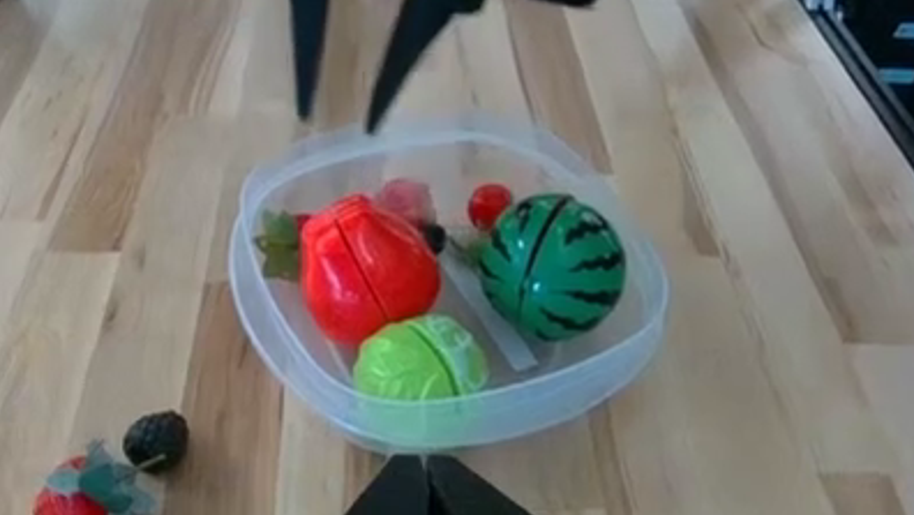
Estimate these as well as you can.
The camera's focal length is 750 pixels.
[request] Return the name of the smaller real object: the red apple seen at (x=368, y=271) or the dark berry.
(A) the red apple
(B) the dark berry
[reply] B
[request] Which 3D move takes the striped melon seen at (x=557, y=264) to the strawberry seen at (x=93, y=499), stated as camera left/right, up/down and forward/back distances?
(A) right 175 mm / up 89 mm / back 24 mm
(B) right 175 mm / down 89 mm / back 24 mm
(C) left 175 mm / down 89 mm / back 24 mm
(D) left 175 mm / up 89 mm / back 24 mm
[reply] C
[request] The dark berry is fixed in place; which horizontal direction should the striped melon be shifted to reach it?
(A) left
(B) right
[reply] A
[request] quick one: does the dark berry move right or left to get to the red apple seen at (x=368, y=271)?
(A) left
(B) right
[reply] B
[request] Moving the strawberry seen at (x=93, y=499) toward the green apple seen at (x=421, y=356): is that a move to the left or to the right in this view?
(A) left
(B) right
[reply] B
